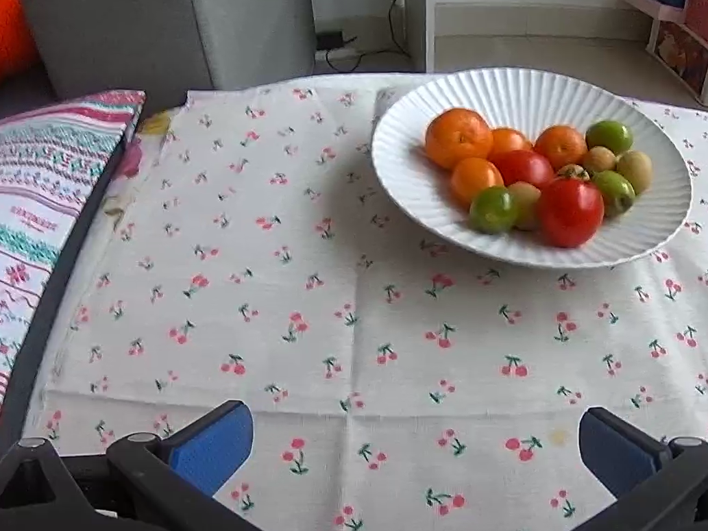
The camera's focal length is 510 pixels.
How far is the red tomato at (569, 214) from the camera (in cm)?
27.3
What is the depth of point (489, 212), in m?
0.270
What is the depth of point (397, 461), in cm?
23.1
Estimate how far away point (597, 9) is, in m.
1.216
